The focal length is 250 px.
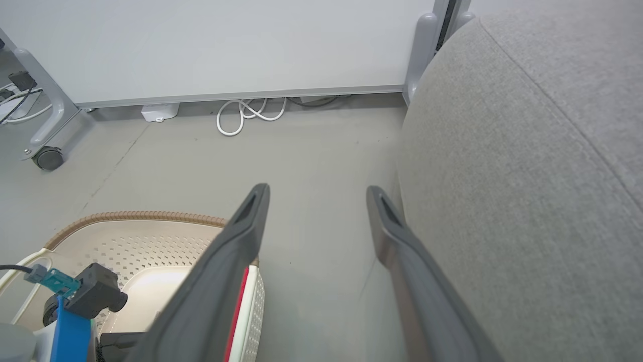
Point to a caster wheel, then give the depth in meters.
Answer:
(47, 159), 0.596 meters

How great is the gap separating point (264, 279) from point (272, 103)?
0.51 m

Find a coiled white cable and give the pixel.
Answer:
(246, 113)

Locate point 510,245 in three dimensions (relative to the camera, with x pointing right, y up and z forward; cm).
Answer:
(11.3, -3.9, 14.1)

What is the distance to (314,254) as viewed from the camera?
442 millimetres

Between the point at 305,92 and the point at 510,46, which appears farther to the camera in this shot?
the point at 305,92

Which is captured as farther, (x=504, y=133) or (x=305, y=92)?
(x=305, y=92)

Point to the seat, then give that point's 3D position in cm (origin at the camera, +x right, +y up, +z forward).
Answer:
(527, 176), at (12.3, 0.2, 14.1)

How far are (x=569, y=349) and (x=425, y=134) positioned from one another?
0.22 meters

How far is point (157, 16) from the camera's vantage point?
502 mm

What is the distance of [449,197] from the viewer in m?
0.21

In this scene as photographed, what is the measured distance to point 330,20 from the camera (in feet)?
1.67

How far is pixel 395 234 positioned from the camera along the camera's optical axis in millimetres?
76

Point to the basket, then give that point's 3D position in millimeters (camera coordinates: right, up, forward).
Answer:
[141, 218], at (-239, -54, 326)

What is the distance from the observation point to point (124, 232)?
34.5 cm

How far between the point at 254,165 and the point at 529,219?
53.1cm

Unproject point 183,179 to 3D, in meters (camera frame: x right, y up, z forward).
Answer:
(-0.317, -0.002, 0.570)

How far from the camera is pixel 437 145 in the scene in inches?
9.59

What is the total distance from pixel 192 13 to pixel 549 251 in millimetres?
660

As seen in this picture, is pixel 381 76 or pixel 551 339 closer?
pixel 551 339

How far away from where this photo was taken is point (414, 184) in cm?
30.2
